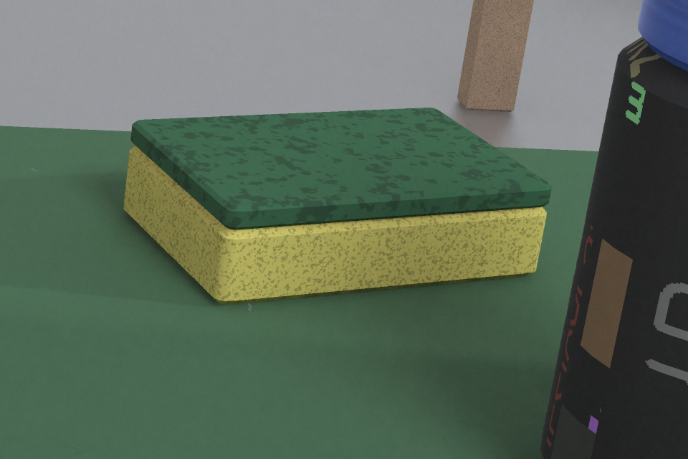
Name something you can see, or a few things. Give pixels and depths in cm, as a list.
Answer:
- sponge (332, 202): 46.0 cm

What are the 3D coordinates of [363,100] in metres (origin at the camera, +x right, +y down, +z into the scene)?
(0.033, -0.212, 3.189)

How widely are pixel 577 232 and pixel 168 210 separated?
0.408ft

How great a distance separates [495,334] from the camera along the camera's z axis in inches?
18.31

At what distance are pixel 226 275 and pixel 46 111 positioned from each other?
251.4 cm

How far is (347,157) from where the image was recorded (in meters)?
0.490

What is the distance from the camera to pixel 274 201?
45.4 centimetres

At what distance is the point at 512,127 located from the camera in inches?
124.77

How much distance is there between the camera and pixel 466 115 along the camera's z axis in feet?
10.471

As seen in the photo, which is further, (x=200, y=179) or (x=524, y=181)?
(x=524, y=181)

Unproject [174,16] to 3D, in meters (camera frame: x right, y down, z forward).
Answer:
(-0.306, -0.384, 3.489)

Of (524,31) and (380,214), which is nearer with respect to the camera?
(380,214)

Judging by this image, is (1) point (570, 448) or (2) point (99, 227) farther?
(2) point (99, 227)

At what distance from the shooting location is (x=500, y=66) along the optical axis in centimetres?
320.2

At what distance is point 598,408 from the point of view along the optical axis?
14.74 inches

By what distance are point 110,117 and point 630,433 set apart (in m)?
2.608

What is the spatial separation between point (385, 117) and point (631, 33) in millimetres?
3372

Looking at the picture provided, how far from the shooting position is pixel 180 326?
0.445 meters
